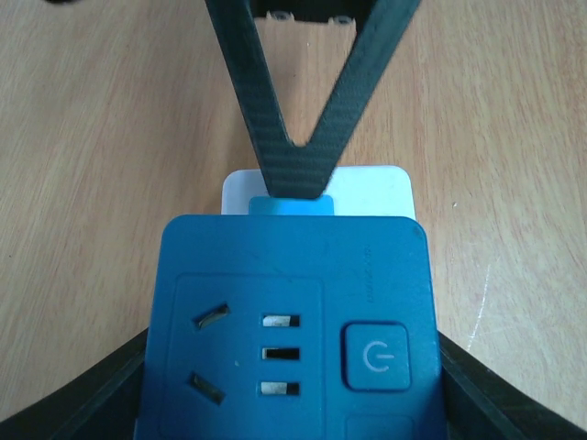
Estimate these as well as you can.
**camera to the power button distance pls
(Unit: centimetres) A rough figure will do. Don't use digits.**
Seven centimetres.

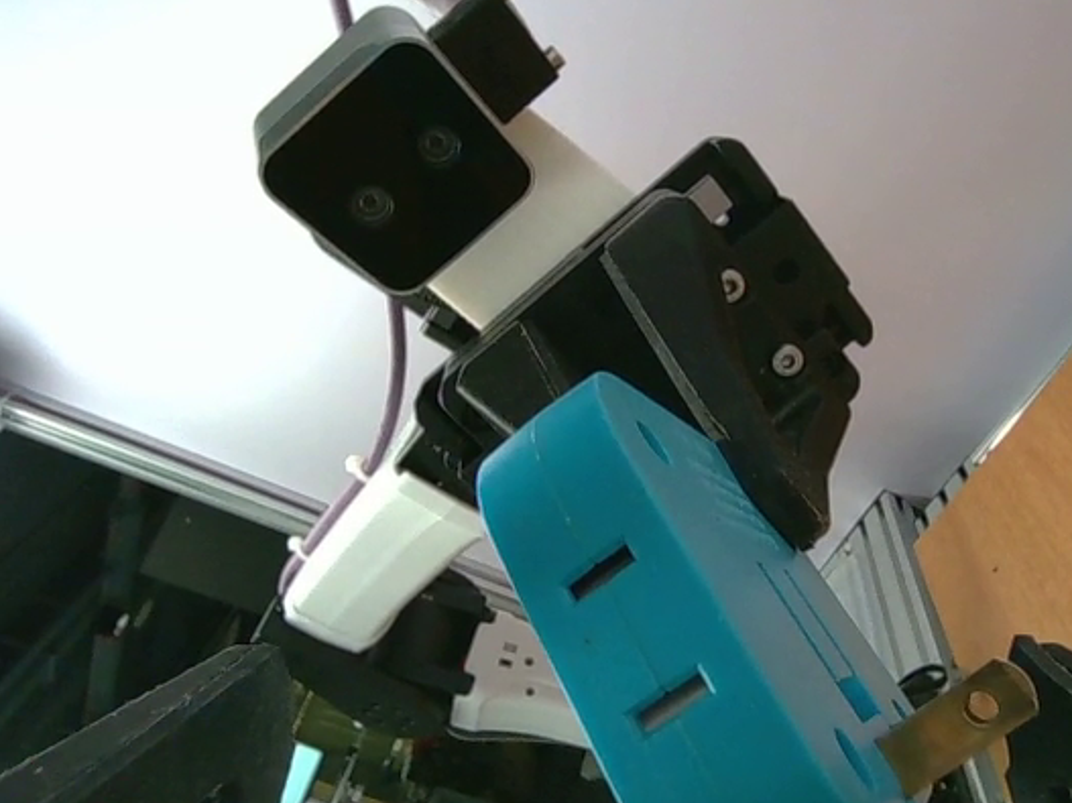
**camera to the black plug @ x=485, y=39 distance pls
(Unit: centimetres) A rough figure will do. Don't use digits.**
Sixteen centimetres.

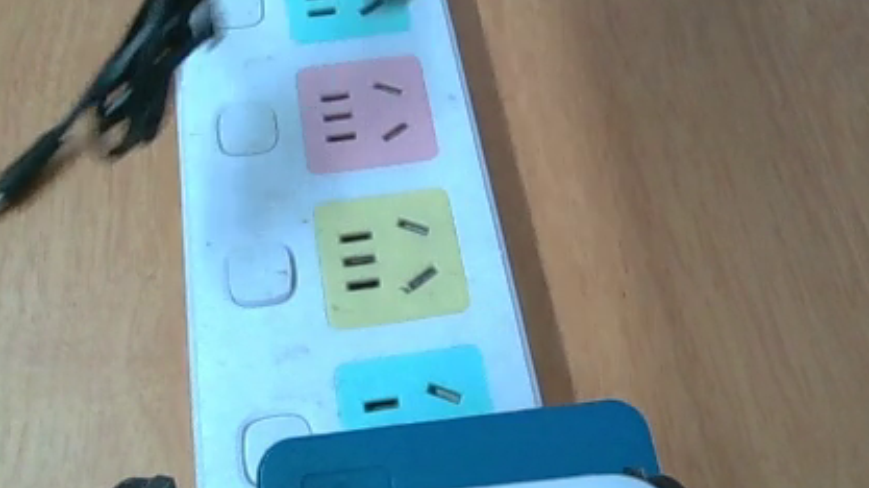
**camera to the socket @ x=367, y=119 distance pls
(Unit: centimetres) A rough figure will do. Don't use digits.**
Twenty-two centimetres.

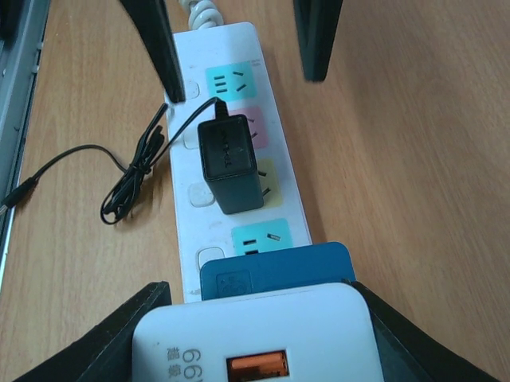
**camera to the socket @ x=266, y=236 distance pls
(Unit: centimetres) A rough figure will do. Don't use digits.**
Eighteen centimetres.

